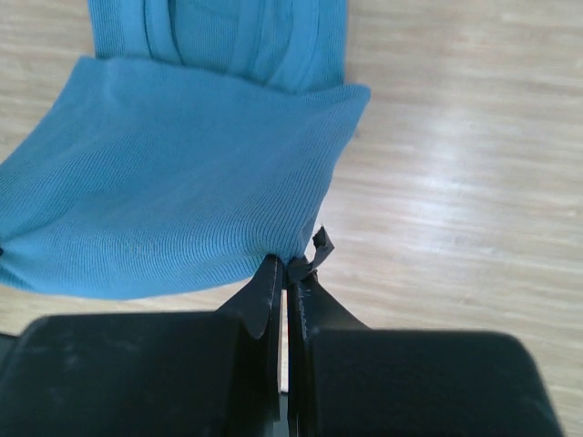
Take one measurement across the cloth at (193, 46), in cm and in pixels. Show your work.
True span ≈ 18.2 cm
Endpoints: (95, 46), (344, 46)
Span in the image = 344 − 95 = 249 px
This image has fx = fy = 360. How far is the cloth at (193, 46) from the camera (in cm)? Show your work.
Depth = focal length × true span ÷ span in the image = 360 × 18.2 ÷ 249 = 26.3 cm
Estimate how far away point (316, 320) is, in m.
0.078
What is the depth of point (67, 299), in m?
0.345
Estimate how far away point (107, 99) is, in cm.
24.0
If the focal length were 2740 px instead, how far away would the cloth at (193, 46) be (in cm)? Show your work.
Depth = focal length × true span ÷ span in the image = 2740 × 18.2 ÷ 249 = 200.3 cm
